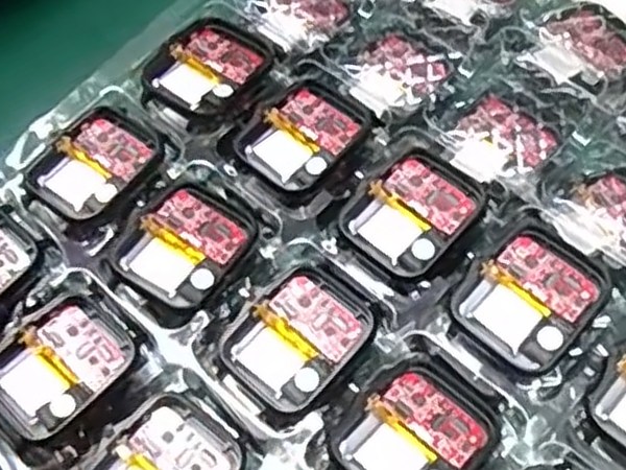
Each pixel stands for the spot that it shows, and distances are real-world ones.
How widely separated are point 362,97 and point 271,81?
0.035 m

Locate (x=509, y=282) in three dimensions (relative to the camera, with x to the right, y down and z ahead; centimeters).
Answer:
(6.2, 1.5, 24.7)

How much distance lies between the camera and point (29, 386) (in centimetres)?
24.9

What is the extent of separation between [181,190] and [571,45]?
15.4 centimetres

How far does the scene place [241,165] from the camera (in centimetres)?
28.4

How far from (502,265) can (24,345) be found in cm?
15.3

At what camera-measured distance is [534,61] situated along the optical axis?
0.293 metres

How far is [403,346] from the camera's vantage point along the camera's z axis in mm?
246

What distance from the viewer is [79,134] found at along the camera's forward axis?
0.291 metres

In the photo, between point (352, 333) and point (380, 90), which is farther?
point (380, 90)

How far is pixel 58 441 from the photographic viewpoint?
240 mm

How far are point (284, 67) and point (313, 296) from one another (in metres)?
0.096

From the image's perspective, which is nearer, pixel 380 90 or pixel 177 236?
pixel 177 236

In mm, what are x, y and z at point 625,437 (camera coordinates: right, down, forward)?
(87, 56, 219)

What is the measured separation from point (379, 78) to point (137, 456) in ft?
0.524

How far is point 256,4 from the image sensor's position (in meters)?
0.321

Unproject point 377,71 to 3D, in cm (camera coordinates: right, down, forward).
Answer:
(2.4, -6.2, 30.1)

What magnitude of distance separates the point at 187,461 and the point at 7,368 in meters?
0.066

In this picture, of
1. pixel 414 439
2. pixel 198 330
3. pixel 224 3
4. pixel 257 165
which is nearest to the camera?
pixel 414 439

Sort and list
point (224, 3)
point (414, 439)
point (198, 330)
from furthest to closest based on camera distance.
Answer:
point (224, 3) → point (198, 330) → point (414, 439)

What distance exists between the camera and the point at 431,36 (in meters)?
0.304

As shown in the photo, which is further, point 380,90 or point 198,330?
point 380,90

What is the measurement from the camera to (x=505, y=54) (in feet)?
0.965
